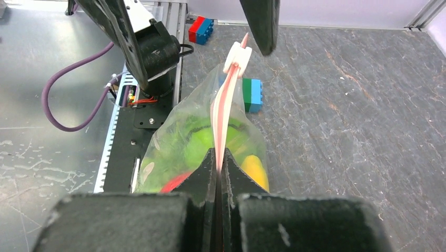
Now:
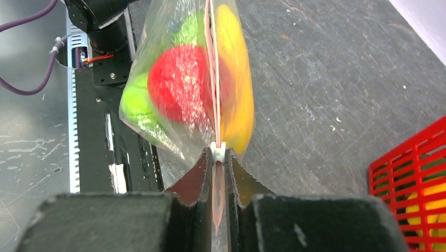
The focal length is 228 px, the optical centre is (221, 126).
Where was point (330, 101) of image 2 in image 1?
[372, 192]
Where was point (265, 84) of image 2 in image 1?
[301, 157]
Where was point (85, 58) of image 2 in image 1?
[133, 96]
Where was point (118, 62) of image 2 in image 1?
[160, 107]
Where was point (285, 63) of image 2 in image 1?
[328, 137]
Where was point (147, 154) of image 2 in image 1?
hidden
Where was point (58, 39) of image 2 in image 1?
[113, 75]
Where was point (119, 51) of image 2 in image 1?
[163, 96]
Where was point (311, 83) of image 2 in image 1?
[354, 165]
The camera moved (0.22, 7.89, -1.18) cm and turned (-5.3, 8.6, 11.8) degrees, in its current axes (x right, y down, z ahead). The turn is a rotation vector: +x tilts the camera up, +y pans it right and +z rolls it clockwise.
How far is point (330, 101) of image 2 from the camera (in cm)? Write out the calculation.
Same point in image 1: (372, 192)
Lens distortion: small
Corrected for the turn = (372, 192) rotated by (5.3, -8.6, -11.8) degrees = (332, 140)
Shift in y = 140 - 101 = 39 px
Pixels from centre = 140 - 126 = 14 px
Depth = (focal length * move down - pixels from centre * move ahead) / shift = (228 * 7.89 - 14 * (-1.18)) / 39 = (1798.92 - (-16.52)) / 39 = 1815.44 / 39 = 46.5 cm
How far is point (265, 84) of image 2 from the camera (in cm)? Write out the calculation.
Same point in image 1: (301, 157)
Lens distortion: small
Corrected for the turn = (301, 157) rotated by (5.3, -8.6, -11.8) degrees = (266, 122)
Shift in y = 122 - 84 = 38 px
Pixels from centre = 122 - 126 = -4 px
Depth = (focal length * move down - pixels from centre * move ahead) / shift = (228 * 7.89 - (-4) * (-1.18)) / 38 = (1798.92 - 4.72) / 38 = 1794.2 / 38 = 47.2 cm
